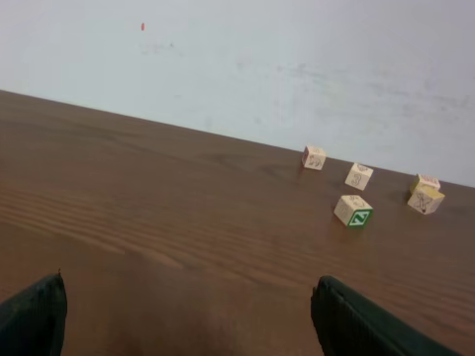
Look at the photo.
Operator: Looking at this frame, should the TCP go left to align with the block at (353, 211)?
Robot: No
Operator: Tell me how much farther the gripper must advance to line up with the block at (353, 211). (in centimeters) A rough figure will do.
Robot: 28cm
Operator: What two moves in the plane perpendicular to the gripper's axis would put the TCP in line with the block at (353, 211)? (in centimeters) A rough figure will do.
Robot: 21cm right, then 15cm down
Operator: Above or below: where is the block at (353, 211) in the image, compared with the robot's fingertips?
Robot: Above
